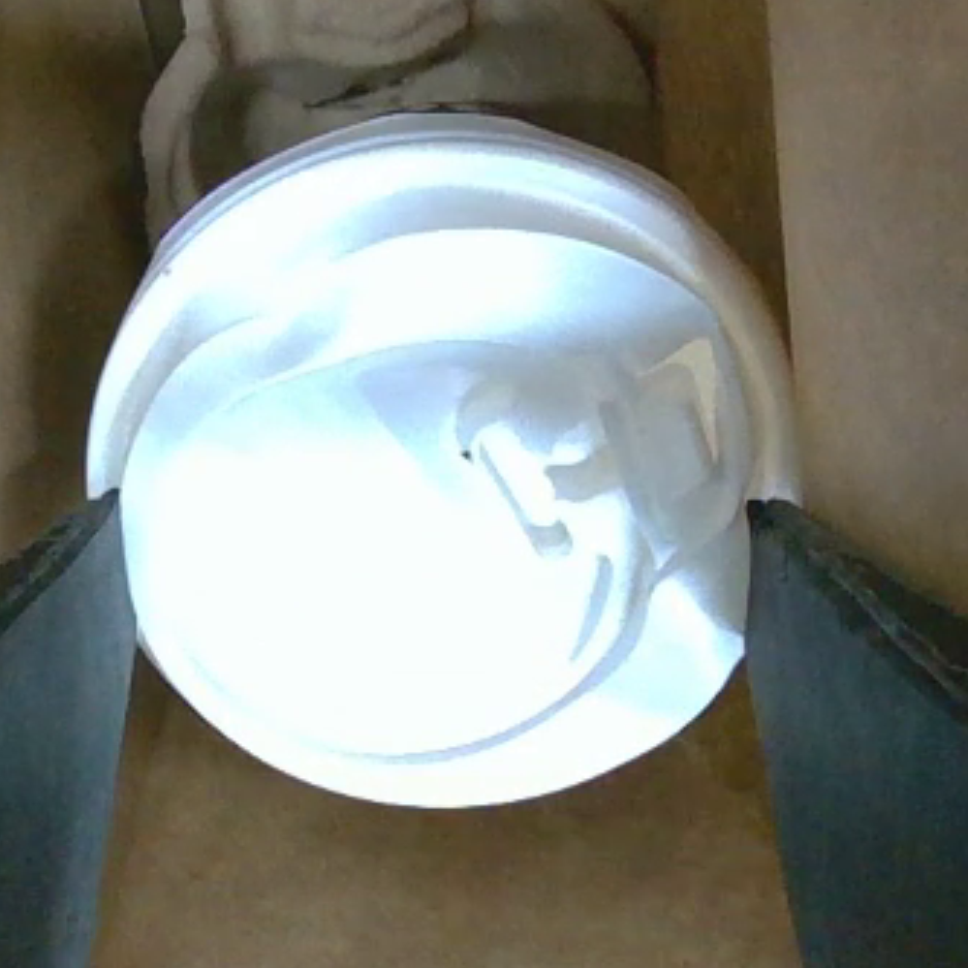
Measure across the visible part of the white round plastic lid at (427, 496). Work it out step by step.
Physical span ≈ 8.4 cm
Edges: (332, 788), (546, 134)
Span in pixels = √((546 − 332)² + (788 − 134)²) = 688 px
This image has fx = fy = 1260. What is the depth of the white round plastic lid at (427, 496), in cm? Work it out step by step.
Distance = focal length × physical span ÷ span in pixels = 1260 × 8.4 ÷ 688 = 15.4 cm
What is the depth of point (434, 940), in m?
0.17
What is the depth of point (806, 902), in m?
0.12
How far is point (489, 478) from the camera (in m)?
0.14
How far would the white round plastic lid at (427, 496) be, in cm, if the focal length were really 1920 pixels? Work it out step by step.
Distance = focal length × physical span ÷ span in pixels = 1920 × 8.4 ÷ 688 = 23.4 cm
